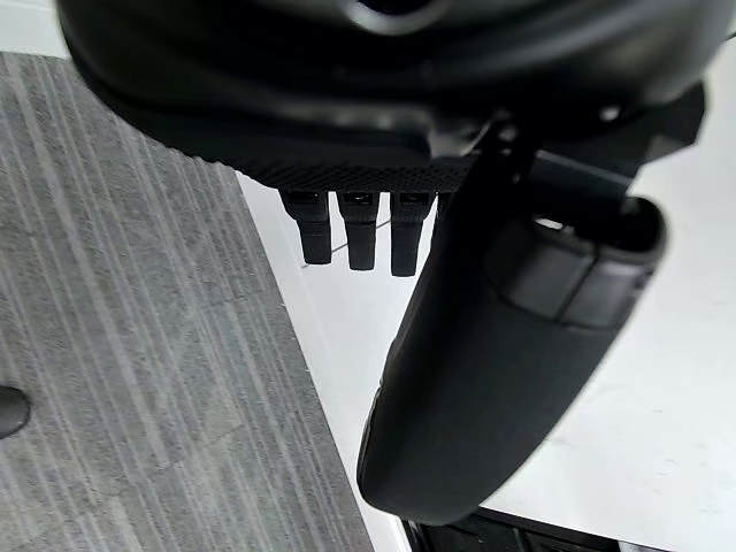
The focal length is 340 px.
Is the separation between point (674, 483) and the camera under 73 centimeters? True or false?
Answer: True
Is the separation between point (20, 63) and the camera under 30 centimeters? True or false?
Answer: False
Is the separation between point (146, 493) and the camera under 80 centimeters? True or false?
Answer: True
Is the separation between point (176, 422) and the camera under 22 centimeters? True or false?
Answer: False
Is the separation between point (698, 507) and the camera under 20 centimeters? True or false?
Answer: False
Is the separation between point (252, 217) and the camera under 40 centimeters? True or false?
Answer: False
